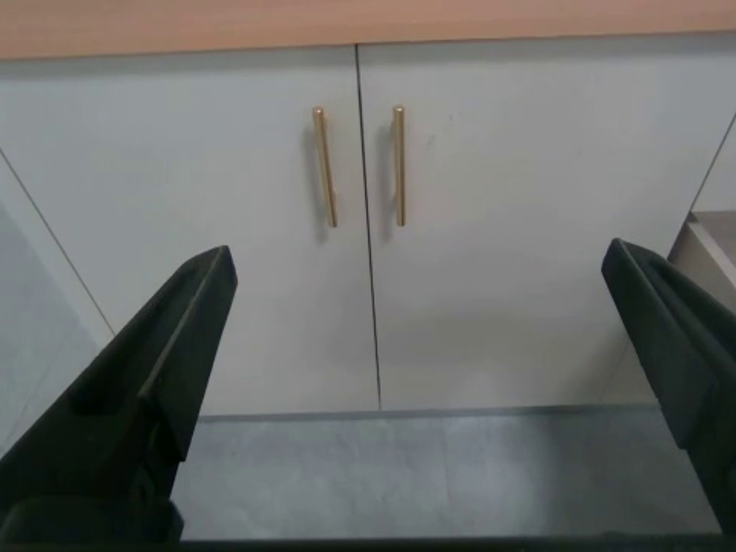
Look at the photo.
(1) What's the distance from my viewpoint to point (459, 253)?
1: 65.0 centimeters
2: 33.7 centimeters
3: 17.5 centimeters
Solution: 1
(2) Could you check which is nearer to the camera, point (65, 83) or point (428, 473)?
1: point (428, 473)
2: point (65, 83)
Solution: 2
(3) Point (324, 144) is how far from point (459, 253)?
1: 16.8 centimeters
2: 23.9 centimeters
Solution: 2
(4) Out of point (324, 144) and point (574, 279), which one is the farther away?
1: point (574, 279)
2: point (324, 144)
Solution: 1
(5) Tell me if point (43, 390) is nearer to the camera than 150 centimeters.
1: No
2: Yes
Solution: 2
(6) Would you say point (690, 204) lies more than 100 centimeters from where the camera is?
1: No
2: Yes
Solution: 1
